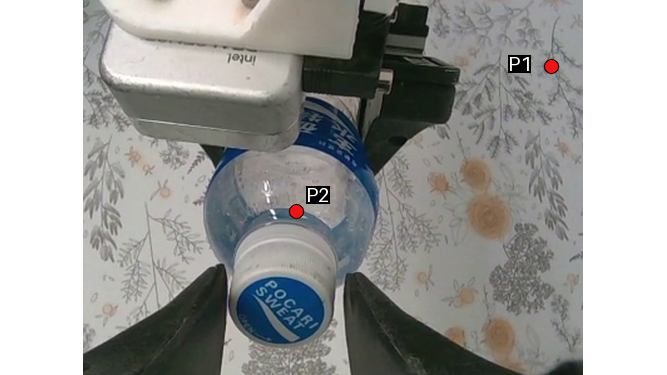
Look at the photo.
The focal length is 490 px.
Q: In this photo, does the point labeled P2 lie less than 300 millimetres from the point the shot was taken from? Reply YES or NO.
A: YES
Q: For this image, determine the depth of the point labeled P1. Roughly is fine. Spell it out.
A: five hundred thirty-four millimetres
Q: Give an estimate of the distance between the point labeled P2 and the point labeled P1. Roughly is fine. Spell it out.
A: four hundred sixty-five millimetres
